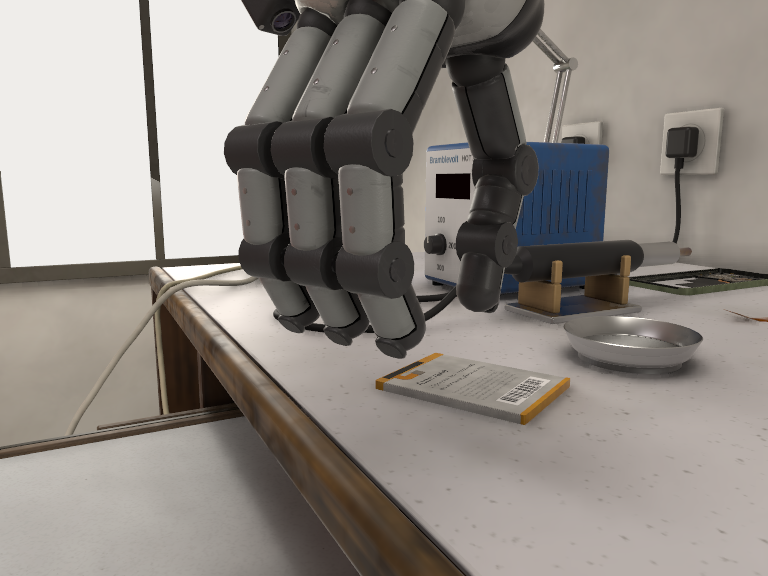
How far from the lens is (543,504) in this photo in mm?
206

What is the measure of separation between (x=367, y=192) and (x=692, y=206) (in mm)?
791

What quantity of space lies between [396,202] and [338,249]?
2.8 centimetres

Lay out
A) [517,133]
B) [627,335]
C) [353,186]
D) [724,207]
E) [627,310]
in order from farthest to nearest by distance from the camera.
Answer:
[724,207] > [627,310] > [627,335] > [517,133] > [353,186]

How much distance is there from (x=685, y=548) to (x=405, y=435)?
11.6 centimetres

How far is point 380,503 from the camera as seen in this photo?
8.05 inches

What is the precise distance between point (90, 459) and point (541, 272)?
34.7 cm

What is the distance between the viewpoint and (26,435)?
63.63 inches

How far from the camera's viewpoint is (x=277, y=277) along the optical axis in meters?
0.192

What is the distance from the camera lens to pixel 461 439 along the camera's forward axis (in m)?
0.258

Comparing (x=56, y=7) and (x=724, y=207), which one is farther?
(x=56, y=7)

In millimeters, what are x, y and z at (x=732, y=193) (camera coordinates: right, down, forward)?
(447, -121, 767)

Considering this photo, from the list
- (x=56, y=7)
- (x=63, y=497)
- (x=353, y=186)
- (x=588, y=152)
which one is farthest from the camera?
(x=56, y=7)

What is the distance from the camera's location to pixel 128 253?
164.7cm

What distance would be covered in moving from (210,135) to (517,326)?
1.449m

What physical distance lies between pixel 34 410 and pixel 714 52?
1.728 m

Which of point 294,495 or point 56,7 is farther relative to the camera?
point 56,7

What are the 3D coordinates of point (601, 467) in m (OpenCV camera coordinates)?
(0.084, 0.070, 0.233)

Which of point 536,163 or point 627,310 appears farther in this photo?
point 627,310

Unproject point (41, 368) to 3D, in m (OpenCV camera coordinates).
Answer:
(-0.919, 0.216, 1.607)

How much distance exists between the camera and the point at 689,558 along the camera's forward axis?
177 millimetres

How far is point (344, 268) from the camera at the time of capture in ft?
0.549

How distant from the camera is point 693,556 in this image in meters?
0.178
